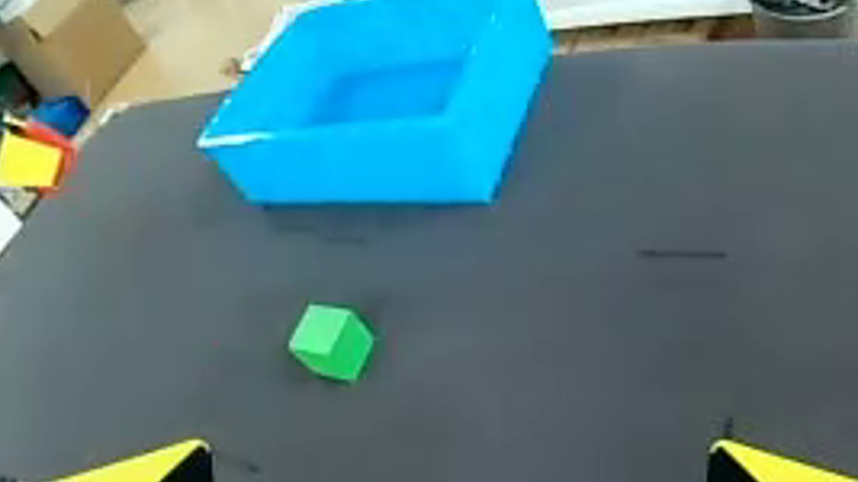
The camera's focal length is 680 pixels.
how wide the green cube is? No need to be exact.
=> 0.04 m, roughly.
